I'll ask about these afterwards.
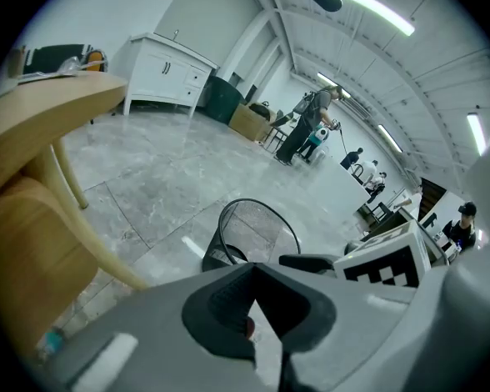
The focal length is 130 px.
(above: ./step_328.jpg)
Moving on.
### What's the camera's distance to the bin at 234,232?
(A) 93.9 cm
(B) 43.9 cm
B

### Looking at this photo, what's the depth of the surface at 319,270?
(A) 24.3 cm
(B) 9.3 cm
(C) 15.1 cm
C

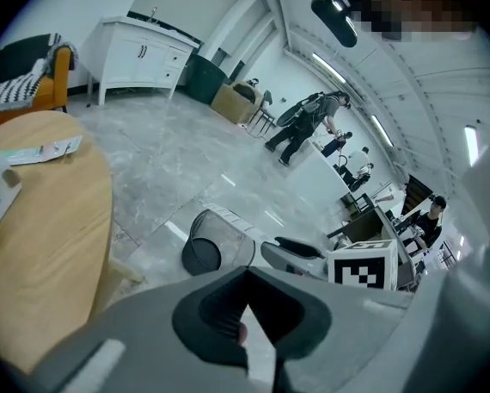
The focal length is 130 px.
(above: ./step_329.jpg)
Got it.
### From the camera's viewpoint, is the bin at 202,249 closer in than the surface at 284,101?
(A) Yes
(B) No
A

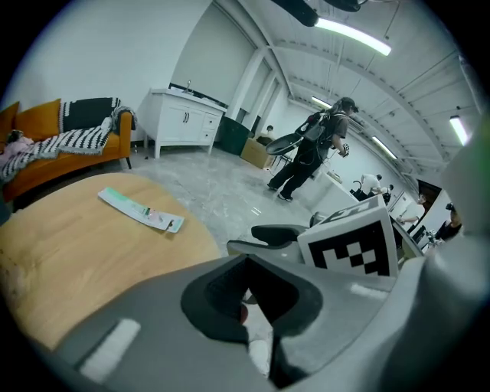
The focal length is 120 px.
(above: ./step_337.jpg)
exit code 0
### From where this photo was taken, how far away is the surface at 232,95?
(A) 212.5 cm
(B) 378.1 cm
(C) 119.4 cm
A

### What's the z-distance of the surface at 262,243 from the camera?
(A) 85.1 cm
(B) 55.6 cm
A

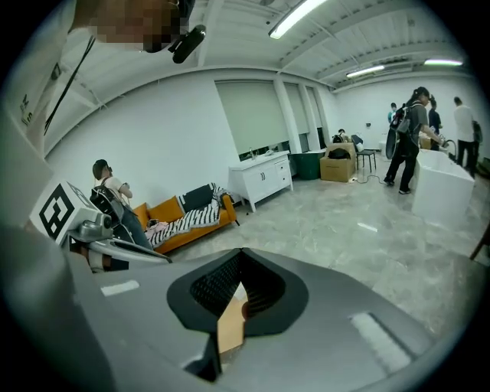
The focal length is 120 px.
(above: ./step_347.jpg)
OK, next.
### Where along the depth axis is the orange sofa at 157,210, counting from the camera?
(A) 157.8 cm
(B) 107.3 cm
A

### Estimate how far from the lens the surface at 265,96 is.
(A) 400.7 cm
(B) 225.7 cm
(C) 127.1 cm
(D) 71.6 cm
B

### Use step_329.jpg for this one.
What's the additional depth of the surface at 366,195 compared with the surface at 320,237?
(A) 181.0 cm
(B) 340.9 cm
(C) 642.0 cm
A

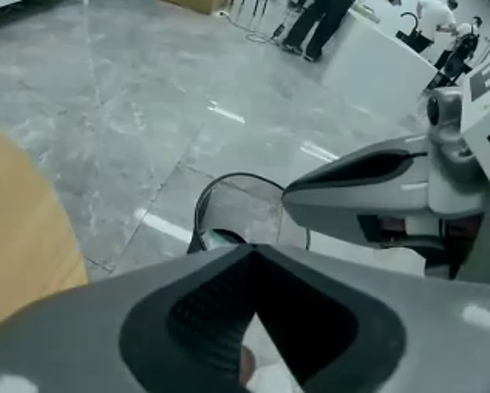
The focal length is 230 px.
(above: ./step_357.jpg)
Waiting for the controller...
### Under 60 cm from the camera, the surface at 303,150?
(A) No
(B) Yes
A

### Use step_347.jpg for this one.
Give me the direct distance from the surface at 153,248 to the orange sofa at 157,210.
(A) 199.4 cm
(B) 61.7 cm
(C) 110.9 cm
B

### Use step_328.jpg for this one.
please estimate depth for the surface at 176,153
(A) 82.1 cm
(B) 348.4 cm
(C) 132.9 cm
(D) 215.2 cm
A

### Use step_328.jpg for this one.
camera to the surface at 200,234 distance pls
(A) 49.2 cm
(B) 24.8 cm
A

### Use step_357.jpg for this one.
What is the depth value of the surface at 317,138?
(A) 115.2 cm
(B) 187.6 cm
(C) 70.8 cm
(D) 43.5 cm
A

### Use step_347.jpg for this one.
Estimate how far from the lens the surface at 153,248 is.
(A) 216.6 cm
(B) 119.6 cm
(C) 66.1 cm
B

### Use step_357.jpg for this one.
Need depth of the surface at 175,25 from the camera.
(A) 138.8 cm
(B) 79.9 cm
A

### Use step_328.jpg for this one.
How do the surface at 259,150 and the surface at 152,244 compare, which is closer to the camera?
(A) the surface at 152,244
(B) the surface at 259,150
A

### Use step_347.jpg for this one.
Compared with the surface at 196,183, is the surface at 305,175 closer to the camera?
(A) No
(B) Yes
A

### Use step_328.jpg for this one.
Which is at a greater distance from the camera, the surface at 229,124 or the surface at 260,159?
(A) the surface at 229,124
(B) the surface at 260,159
A

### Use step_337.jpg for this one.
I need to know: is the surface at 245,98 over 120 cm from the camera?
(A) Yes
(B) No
A

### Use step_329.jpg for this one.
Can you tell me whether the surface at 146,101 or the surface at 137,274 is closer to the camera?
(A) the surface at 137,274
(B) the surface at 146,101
A

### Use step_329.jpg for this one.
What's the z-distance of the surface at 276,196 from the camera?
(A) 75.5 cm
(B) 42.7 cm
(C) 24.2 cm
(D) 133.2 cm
D

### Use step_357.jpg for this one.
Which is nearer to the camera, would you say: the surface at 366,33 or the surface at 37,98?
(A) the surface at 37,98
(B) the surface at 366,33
A

